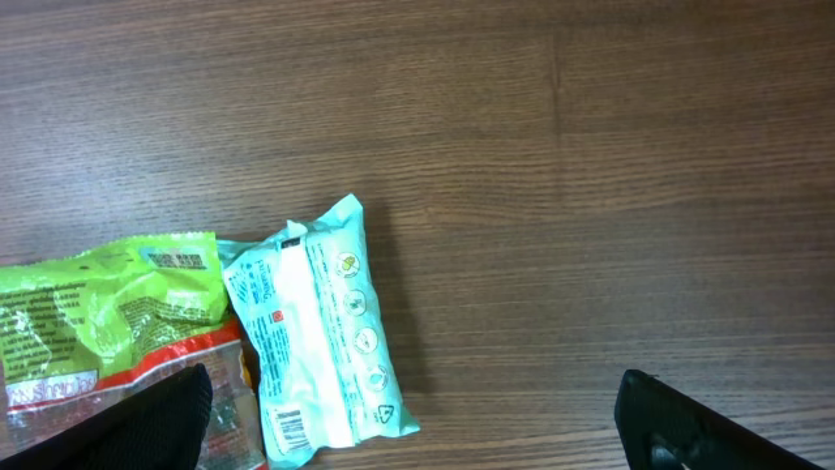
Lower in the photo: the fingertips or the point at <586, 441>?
The point at <586, 441>
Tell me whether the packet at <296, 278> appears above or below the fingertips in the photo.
Above
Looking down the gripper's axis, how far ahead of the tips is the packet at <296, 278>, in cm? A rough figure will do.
11
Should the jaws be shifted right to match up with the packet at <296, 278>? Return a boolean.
False
